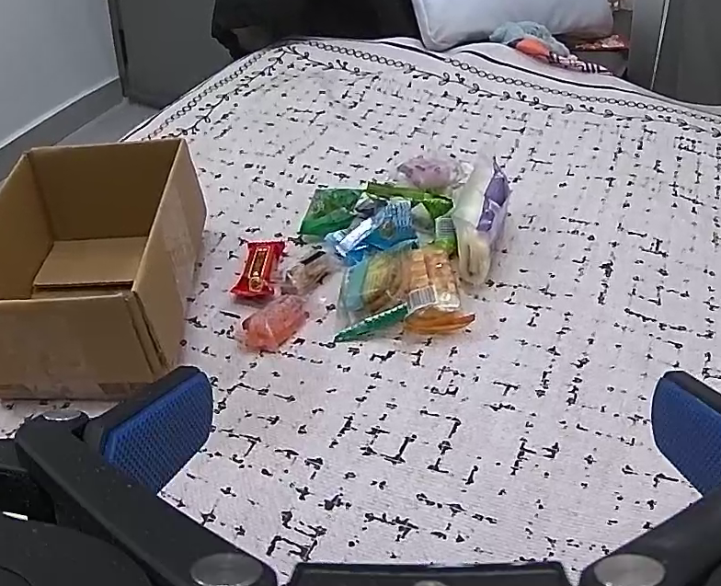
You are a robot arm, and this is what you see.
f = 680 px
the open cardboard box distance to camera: 0.556 meters.
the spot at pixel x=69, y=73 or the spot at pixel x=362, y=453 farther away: The spot at pixel x=69, y=73.
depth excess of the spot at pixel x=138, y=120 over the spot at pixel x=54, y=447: 1.674 meters.
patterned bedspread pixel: x=457, y=430
